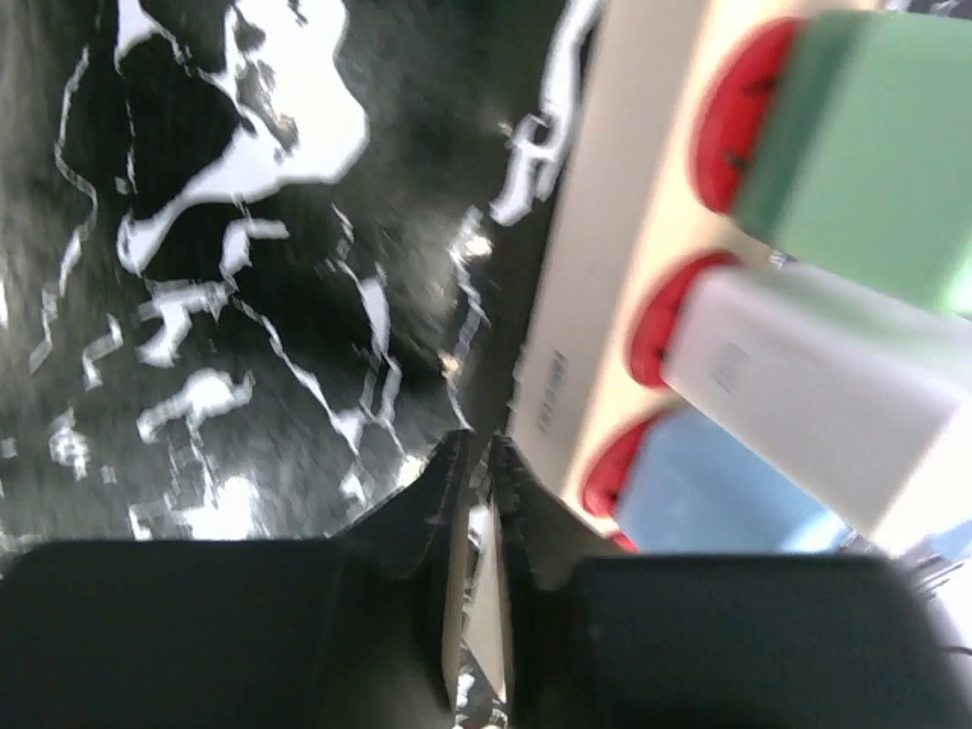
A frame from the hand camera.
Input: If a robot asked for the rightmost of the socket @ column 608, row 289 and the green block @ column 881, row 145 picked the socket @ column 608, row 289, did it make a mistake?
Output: yes
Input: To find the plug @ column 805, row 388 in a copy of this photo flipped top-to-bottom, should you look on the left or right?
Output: right
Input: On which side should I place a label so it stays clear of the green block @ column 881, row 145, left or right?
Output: left
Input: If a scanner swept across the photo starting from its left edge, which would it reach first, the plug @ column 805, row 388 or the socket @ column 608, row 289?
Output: the socket
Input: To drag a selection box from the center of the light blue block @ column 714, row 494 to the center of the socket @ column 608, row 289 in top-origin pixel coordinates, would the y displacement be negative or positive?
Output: negative
